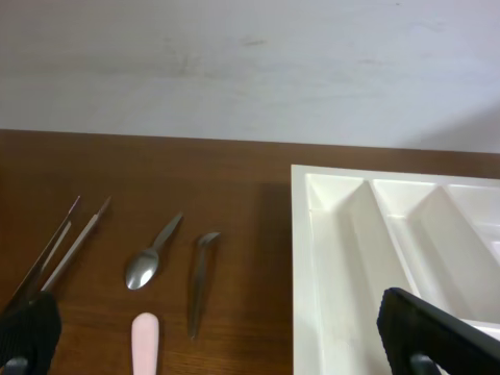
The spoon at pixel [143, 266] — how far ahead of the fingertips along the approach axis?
approximately 19.7 cm
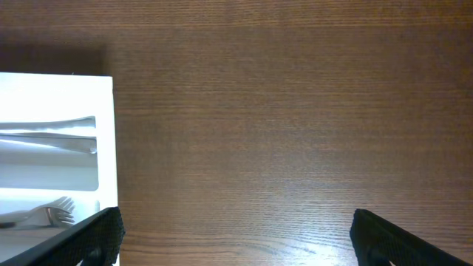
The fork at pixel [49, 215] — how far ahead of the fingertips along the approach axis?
approximately 14.7 cm
